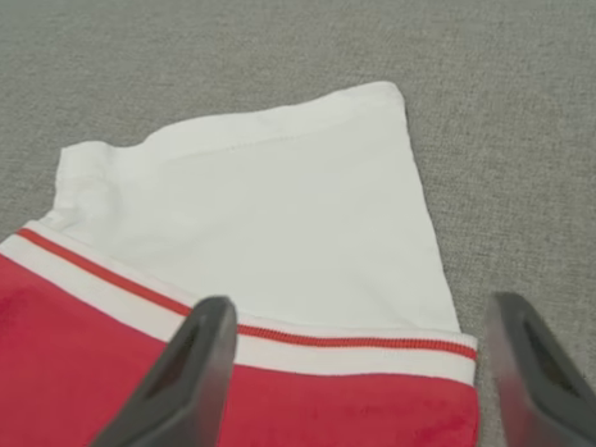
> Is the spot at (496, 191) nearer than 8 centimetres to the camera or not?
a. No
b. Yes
a.
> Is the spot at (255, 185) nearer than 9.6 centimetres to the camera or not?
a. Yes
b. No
b.
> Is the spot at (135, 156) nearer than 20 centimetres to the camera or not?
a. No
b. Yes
a.
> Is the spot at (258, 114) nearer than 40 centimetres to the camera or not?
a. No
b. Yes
b.
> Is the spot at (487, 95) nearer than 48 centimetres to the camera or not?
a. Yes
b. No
a.
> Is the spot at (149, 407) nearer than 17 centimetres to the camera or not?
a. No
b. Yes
b.
